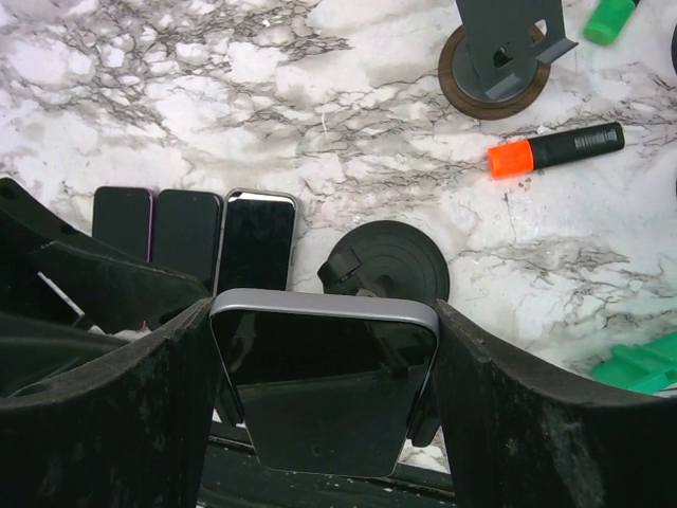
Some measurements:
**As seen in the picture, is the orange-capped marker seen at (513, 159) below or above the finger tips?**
above

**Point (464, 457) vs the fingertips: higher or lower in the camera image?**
lower

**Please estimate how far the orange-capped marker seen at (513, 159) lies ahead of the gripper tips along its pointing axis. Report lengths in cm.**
20.2

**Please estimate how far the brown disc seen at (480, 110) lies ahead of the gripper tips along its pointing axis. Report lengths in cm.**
24.8

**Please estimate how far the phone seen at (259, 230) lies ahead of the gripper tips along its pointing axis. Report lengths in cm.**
19.1

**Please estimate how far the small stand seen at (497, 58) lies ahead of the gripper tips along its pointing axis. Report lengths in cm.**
22.3

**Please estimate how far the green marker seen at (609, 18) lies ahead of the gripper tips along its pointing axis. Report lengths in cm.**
28.0

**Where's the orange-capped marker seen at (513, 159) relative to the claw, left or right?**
right

